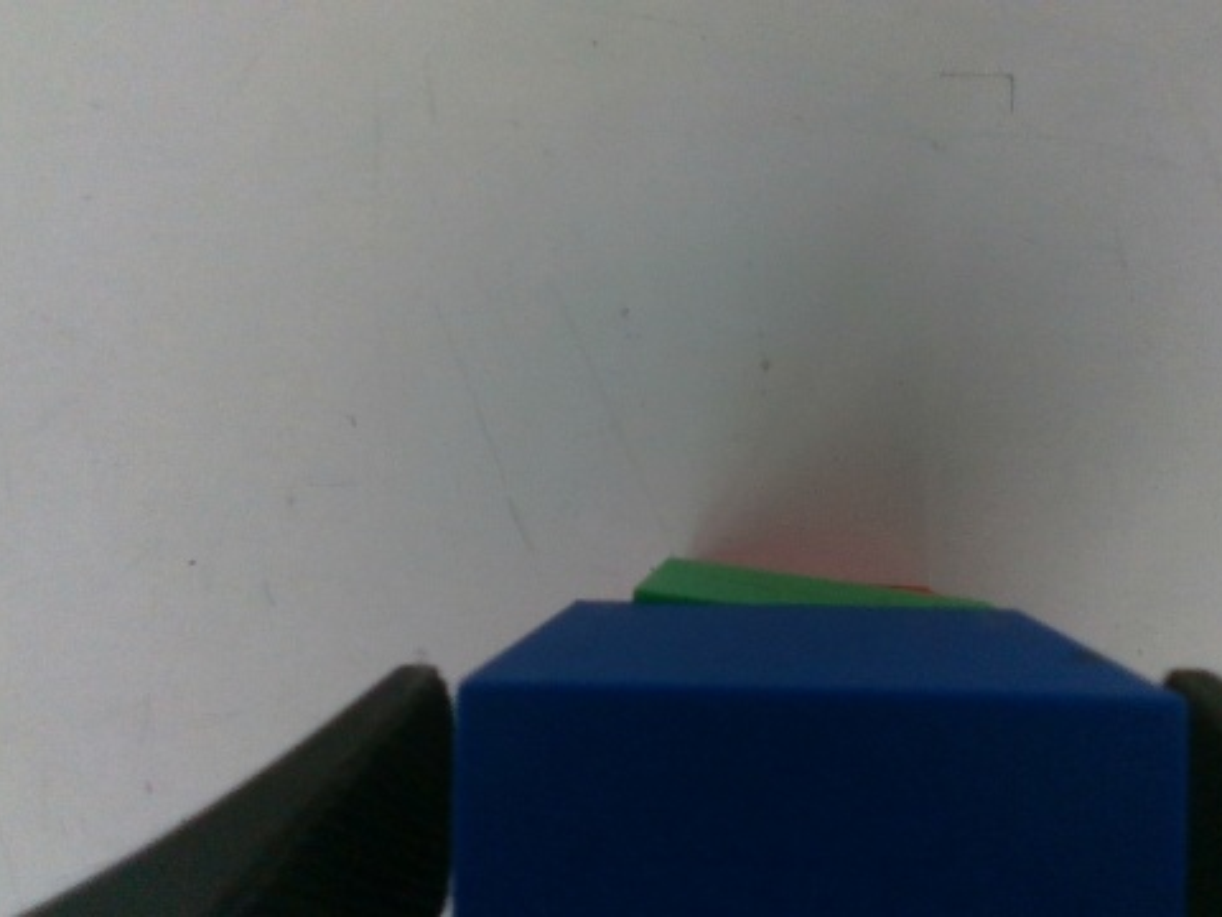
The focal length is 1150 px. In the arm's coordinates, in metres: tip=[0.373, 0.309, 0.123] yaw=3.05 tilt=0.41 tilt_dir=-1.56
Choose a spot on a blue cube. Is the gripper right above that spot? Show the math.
Blue cube: pixel (818, 765)
Spot straight below the gripper: (792, 763)
Error right in the picture ≈ 0.003 m
Error up in the picture ≈ 0.003 m
Picture right, in the arm's axes = (cos(yaw), sin(yaw)) = (cos(3.05), sin(3.05)) = (-0.996, 0.091)
Picture up, in the arm's axes = (-sin(yaw), cos(yaw)) = (-0.091, -0.996)
Move = error right · picture right + error up · picture up = 0.003 · (-0.996, 0.091) + 0.003 · (-0.091, -0.996) = (-0.003, -0.003) m
New position = tip + move = (0.373, 0.309) + (-0.003, -0.003) = (0.370, 0.306) m
Length of the move = √((-0.003)² + (-0.003)²) = 0.004 m
Lined up (within 0.02 m)? 0.004 < 0.02, so yes
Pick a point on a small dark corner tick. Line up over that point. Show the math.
Small dark corner tick: pixel (1011, 77)
Spot straight below the gripper: (792, 763)
Error right in the picture ≈ 0.047 m
Error up in the picture ≈ 0.117 m
Picture right, in the arm's axes = (cos(yaw), sin(yaw)) = (cos(3.05), sin(3.05)) = (-0.996, 0.091)
Picture up, in the arm's axes = (-sin(yaw), cos(yaw)) = (-0.091, -0.996)
Move = error right · picture right + error up · picture up = 0.047 · (-0.996, 0.091) + 0.117 · (-0.091, -0.996) = (-0.057, -0.112) m
New position = tip + move = (0.373, 0.309) + (-0.057, -0.112) = (0.316, 0.197) m
Length of the move = √((-0.057)² + (-0.112)²) = 0.126 m
Lined up to begin with (within 0.02 m)? 0.126 ≥ 0.02, so no
